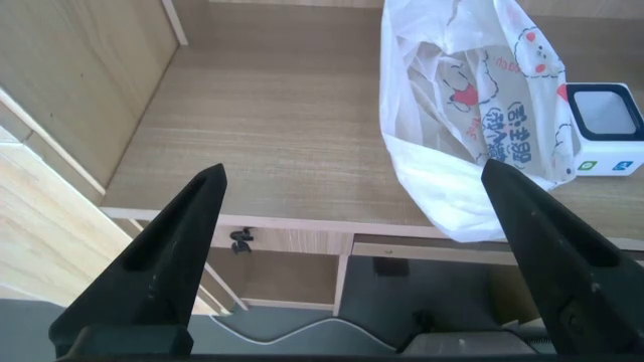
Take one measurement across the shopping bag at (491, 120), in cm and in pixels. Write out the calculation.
Actual size ≈ 22.6 cm
Edge pixels: (380, 120), (572, 120)
Size in the image = 572 - 380 = 192 px
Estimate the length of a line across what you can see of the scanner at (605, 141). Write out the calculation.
Actual size ≈ 12.5 cm
Edge pixels: (604, 82), (606, 175)
Size in the image = sqrt((606 - 604)^2 + (175 - 82)^2) = 93 px
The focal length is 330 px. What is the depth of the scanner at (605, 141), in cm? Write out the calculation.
Depth = focal length * actual size / size in the image = 330 * 12.5 / 93 = 44.4 cm
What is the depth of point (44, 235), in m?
0.499
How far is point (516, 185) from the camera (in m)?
0.108
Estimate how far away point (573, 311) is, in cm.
8.0
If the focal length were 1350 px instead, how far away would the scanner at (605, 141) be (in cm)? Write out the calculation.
Depth = focal length * actual size / size in the image = 1350 * 12.5 / 93 = 181.5 cm
